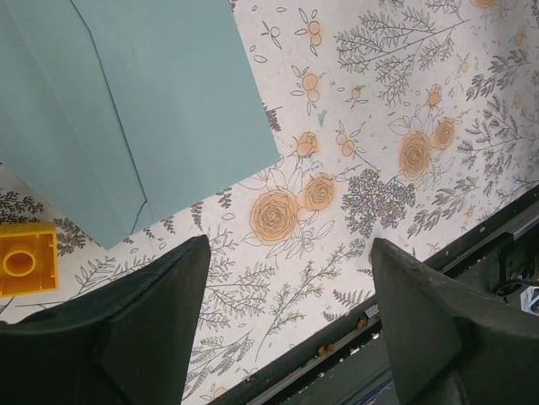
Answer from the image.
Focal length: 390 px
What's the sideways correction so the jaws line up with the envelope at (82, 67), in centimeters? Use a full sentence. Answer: In the left-right direction, the envelope at (82, 67) is displaced from the claw by 10.9 centimeters left.
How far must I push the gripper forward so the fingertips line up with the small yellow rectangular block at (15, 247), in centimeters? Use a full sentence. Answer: The approach depth from the fingertips to the small yellow rectangular block at (15, 247) is about 1.9 centimeters.
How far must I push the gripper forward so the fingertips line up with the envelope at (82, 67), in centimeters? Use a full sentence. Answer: The axial distance from the jaws to the envelope at (82, 67) is 10.1 centimeters.
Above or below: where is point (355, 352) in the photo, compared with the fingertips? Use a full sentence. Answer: In the photo, point (355, 352) is below the fingertips.
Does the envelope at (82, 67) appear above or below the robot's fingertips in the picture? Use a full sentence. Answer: In the picture, the envelope at (82, 67) is above the robot's fingertips.
